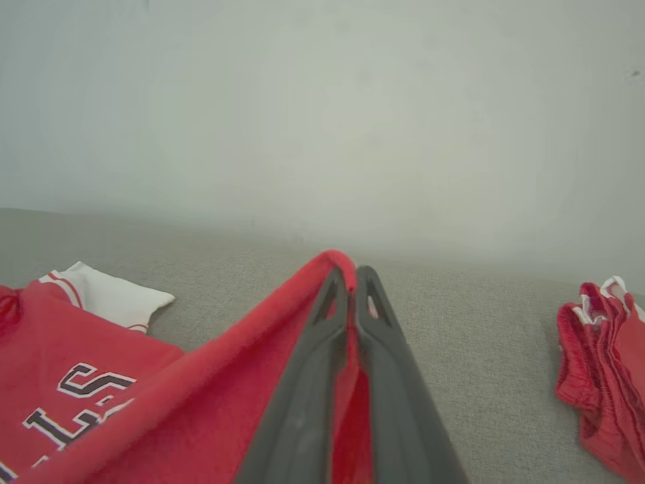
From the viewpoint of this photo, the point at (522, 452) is twenty centimetres away.
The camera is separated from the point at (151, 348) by twenty-five centimetres.
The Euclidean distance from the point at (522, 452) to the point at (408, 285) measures eighteen centimetres.
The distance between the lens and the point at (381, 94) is forty-one centimetres.
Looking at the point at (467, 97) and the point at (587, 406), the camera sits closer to the point at (587, 406).
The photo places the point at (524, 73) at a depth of thirty-five centimetres.
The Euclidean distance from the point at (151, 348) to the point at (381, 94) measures thirty-six centimetres.
